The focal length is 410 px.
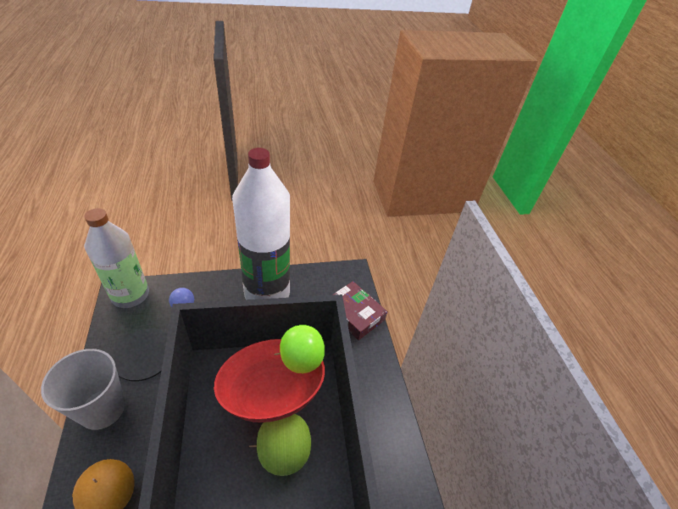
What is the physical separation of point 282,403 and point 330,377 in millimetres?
123

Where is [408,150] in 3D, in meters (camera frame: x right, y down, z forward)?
(0.307, -0.456, 1.822)

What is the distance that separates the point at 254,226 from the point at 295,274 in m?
0.238

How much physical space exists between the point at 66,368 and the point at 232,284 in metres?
0.306

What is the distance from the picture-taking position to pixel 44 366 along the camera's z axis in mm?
1401

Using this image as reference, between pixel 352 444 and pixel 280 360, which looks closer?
pixel 352 444

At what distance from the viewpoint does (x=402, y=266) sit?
186.7 cm

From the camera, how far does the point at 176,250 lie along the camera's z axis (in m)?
1.816

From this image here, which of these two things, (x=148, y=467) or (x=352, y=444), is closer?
(x=148, y=467)

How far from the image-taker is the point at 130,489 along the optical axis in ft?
1.725

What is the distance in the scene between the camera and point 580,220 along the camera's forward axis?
2215 millimetres

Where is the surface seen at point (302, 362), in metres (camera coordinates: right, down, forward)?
(-0.050, 0.147, 0.566)

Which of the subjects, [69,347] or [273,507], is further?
[69,347]

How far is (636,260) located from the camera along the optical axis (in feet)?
6.669

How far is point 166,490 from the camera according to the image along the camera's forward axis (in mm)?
511

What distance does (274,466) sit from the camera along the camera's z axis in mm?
538

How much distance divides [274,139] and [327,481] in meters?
2.204

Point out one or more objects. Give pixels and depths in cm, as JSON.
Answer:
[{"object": "ball", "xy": [181, 296], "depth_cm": 73.4}, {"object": "box", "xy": [361, 310], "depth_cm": 76.1}, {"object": "cup", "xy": [85, 386], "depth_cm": 62.0}, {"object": "bottle", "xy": [263, 229], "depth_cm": 63.2}]
